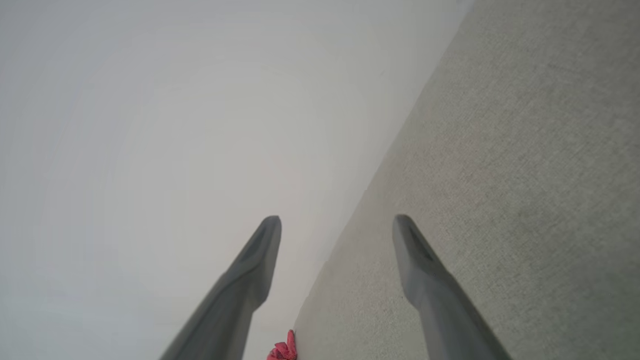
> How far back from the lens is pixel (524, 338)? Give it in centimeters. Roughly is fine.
I'd say 15 cm.
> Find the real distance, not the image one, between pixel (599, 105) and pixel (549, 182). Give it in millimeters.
About 49 mm, straight-line.
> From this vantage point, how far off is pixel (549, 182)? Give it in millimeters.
The camera is 156 mm from pixel (549, 182).
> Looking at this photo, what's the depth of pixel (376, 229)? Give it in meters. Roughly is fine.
0.37 m.
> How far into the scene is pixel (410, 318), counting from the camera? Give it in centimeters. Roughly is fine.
24 cm.
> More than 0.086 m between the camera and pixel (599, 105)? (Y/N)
Y
